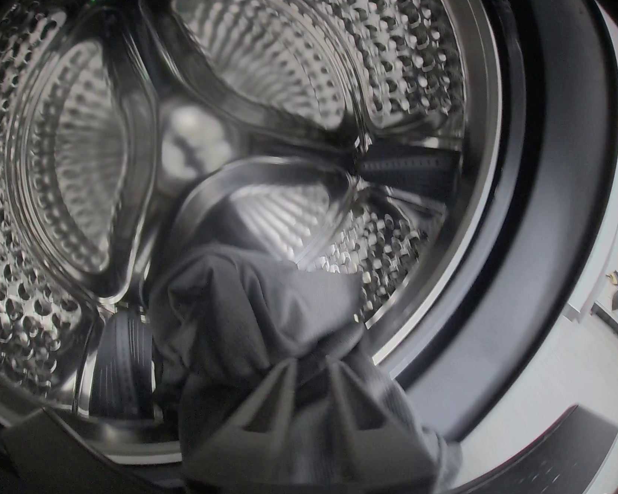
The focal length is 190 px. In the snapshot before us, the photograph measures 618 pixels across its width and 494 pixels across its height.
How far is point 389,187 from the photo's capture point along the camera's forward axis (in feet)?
0.865

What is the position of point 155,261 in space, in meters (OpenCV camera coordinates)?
(-0.190, 0.016, 0.200)

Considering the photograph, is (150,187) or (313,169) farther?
(313,169)

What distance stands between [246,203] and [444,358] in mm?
258

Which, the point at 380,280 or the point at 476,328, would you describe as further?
the point at 380,280

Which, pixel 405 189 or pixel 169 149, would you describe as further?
pixel 405 189

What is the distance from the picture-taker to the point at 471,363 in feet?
0.257

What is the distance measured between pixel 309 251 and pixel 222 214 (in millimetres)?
177

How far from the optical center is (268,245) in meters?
0.310

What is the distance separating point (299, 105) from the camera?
8.97 inches

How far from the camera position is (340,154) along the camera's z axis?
0.294 metres

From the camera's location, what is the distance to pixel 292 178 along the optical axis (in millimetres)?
267

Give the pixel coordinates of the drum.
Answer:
(62,158)

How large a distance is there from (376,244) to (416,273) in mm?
135

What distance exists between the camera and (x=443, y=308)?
10.6cm

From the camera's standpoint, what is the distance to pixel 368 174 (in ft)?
0.882

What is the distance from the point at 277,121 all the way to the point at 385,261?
230 mm

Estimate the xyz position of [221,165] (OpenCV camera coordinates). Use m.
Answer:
(-0.095, -0.091, 0.193)

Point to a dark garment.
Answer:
(247, 308)
